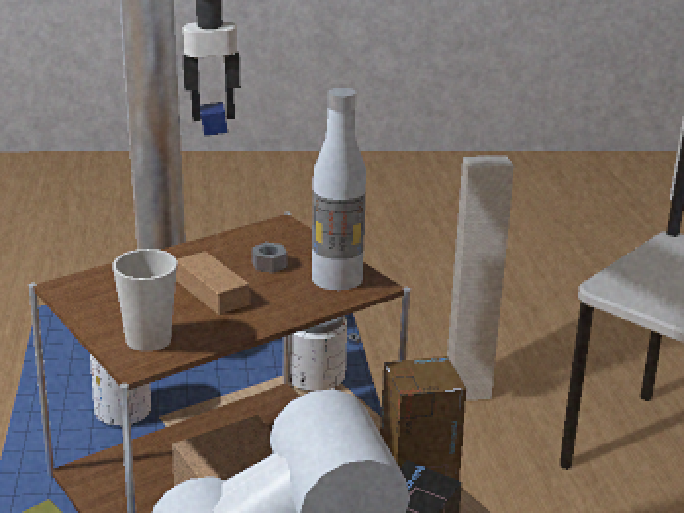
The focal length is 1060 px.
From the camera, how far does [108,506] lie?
129.0 centimetres

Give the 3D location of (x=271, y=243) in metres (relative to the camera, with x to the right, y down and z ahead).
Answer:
(-0.087, -0.016, 1.293)

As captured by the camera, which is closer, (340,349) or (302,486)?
(302,486)

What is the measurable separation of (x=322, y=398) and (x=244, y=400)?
542 mm

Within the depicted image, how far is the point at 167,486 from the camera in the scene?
4.358 feet

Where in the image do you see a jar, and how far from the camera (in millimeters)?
(318,355), 1504 millimeters

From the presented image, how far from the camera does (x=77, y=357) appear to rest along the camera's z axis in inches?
62.53

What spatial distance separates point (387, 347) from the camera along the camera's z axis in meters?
2.962

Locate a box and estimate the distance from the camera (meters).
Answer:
[212, 282], 1.184 meters

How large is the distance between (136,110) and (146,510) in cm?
51.2

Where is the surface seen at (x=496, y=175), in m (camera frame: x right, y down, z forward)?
(0.351, -0.188, 2.472)

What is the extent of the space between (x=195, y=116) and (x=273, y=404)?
581mm

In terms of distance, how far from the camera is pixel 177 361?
3.584ft

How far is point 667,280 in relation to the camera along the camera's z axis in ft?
7.822

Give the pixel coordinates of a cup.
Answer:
[146,296]

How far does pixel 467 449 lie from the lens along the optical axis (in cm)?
258.2

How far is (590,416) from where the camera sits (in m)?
2.725

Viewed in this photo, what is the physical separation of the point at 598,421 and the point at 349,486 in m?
1.910
